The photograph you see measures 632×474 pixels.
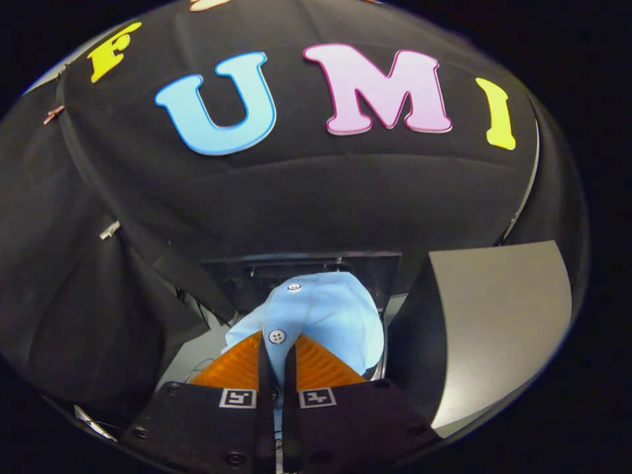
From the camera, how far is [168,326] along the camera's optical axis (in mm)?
983

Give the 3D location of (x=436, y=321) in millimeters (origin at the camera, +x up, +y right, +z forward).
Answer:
(-130, 176, 247)

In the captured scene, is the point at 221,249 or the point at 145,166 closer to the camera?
the point at 145,166

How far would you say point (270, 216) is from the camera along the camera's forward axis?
69.2 cm

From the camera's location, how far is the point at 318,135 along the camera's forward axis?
499mm

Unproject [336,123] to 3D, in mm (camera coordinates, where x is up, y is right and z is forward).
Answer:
(325, 64, 472)

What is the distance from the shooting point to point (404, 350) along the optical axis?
1.169ft

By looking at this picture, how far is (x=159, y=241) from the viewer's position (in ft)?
2.523

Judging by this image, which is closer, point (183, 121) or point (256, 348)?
point (256, 348)

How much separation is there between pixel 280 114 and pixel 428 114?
39.1 centimetres

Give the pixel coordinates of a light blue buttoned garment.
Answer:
(323,316)

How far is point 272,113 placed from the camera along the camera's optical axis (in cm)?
44.7

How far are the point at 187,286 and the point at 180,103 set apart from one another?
40.08 inches

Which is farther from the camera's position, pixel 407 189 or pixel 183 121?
pixel 407 189

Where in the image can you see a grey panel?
(501,316)

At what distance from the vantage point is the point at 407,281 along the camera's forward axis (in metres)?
0.983

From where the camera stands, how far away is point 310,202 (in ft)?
2.139

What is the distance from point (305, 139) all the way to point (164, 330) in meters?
1.376

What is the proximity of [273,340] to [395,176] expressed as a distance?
1.959 ft
